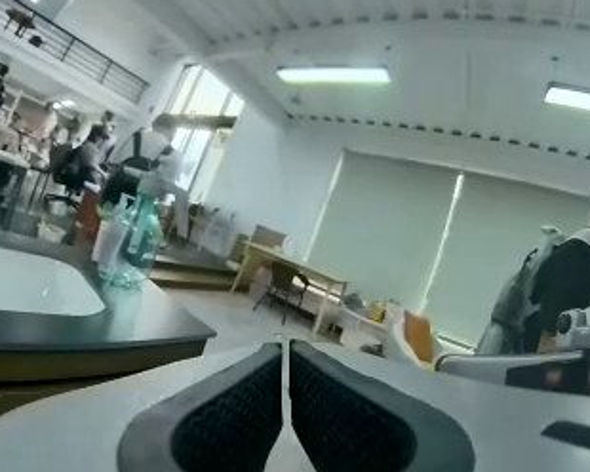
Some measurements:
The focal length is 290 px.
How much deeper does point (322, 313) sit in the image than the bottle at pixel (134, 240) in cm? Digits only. 259
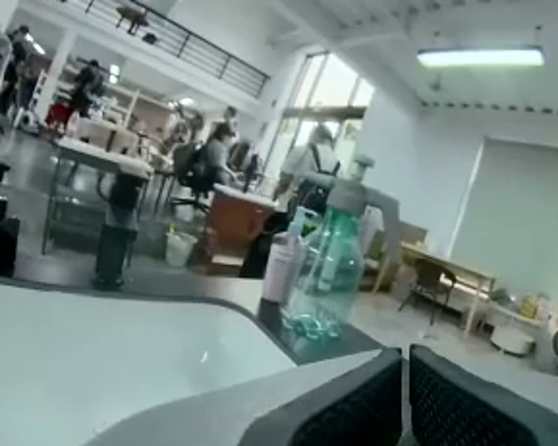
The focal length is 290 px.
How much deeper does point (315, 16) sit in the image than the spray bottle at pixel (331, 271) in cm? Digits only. 219
